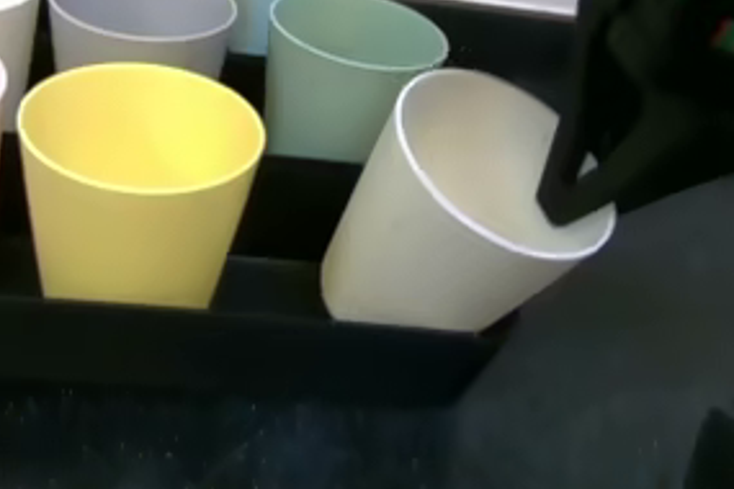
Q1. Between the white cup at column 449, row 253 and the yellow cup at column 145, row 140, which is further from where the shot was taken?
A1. yellow cup

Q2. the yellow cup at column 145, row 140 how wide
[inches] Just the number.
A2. 2.6

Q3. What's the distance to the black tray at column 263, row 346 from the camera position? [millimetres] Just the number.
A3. 274

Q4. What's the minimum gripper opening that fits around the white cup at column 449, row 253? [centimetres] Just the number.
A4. 6.5

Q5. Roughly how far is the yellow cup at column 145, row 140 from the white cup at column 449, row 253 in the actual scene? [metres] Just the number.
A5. 0.109

